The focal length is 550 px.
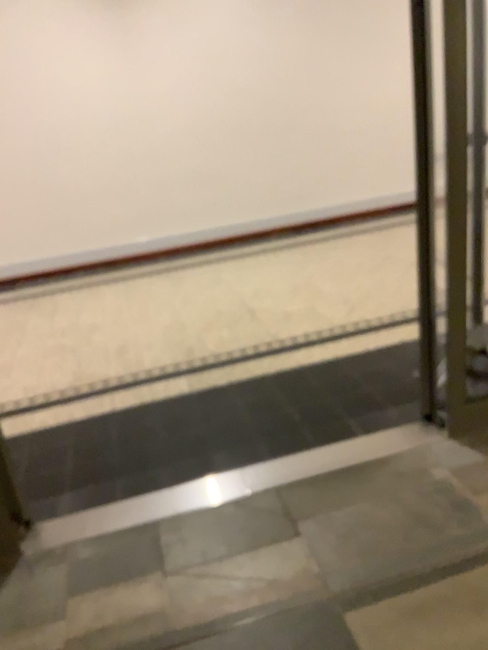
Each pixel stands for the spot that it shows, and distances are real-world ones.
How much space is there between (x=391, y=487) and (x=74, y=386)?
189 cm

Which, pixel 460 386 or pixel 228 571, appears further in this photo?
pixel 460 386

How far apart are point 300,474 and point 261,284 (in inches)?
98.1

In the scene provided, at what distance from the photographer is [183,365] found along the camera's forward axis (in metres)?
3.18

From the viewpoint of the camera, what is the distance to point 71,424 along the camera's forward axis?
2.71m

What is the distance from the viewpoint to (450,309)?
2.01 meters

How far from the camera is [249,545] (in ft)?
5.94

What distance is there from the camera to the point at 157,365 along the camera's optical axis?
323cm

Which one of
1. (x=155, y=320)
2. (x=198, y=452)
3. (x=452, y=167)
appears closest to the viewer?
(x=452, y=167)

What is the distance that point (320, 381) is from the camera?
280 centimetres

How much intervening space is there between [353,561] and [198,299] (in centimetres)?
285

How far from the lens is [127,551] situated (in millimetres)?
1854

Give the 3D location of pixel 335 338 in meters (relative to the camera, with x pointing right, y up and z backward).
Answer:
(0.55, -0.12, -3.28)

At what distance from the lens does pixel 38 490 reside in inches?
88.1

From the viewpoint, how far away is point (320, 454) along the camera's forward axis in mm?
2191

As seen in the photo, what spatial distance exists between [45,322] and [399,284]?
8.84 ft

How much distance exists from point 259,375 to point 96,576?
1406 millimetres

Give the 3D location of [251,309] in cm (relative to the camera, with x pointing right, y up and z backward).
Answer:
(6, 6, -392)

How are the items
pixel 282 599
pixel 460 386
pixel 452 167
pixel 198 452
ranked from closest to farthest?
1. pixel 282 599
2. pixel 452 167
3. pixel 460 386
4. pixel 198 452

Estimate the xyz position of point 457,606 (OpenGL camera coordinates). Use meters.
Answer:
(0.58, -0.79, -1.50)

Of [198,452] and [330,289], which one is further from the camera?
[330,289]

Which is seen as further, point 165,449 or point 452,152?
point 165,449

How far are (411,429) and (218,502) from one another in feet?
2.86
